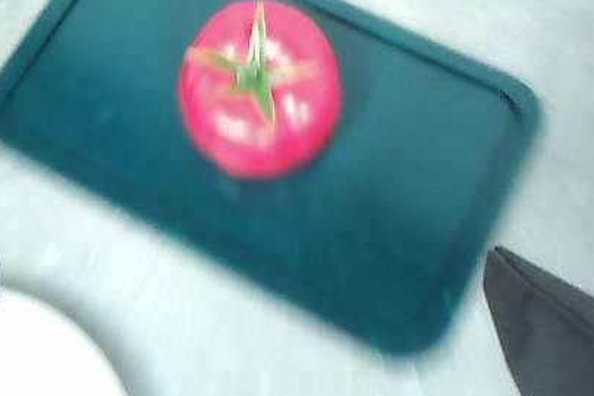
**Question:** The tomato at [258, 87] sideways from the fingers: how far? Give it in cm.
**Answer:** 0.7 cm to the right.

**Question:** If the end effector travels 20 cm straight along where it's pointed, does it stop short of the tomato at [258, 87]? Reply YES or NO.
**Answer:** NO.

